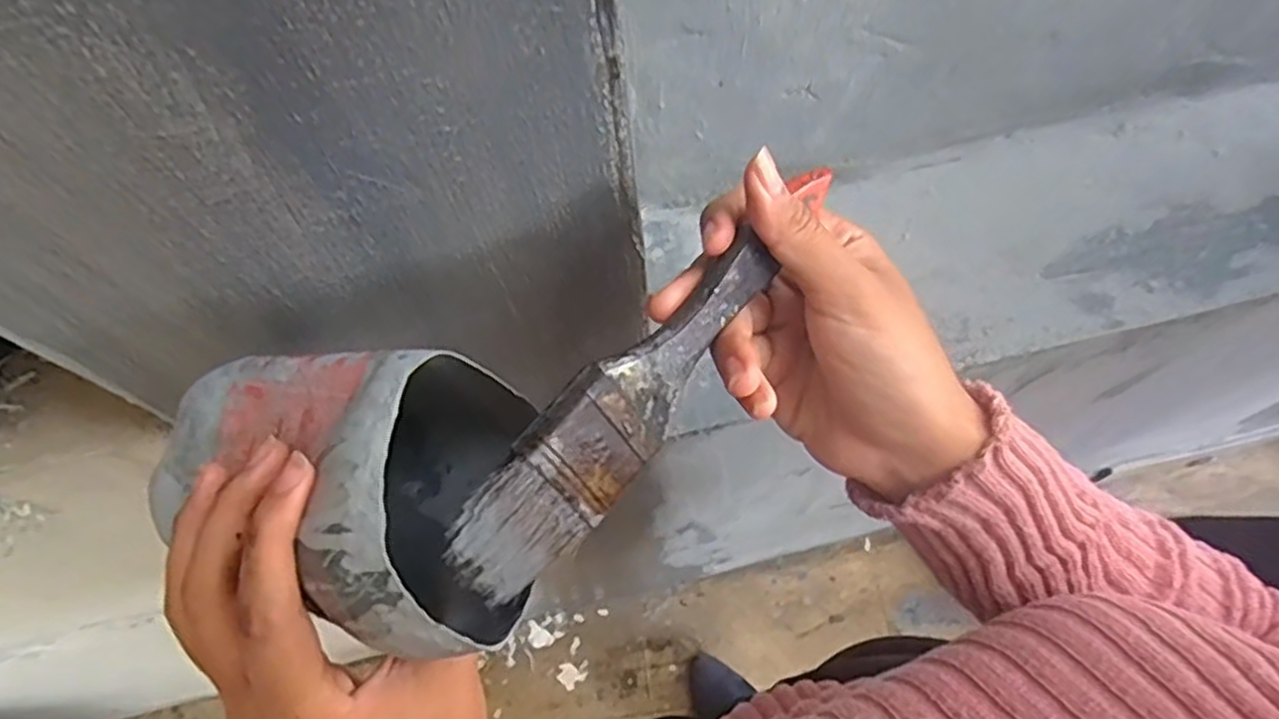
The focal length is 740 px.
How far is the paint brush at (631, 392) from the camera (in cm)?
22.5
